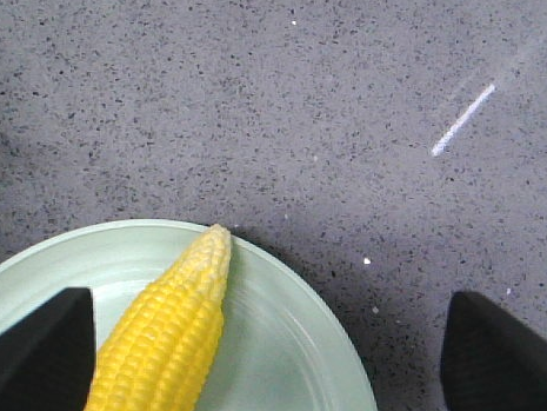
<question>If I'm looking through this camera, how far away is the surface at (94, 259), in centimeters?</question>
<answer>Estimated at 25.5 cm.</answer>
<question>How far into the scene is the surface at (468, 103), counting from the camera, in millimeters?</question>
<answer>The camera is 342 mm from the surface at (468, 103).</answer>
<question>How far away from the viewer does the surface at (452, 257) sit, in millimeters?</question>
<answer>I'd say 307 mm.</answer>
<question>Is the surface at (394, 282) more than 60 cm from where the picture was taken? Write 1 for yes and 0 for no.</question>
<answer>0</answer>
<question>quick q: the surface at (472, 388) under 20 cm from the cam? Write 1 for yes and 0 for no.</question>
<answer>1</answer>
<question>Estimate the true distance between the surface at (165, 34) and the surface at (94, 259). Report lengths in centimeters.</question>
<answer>About 13.5 cm apart.</answer>
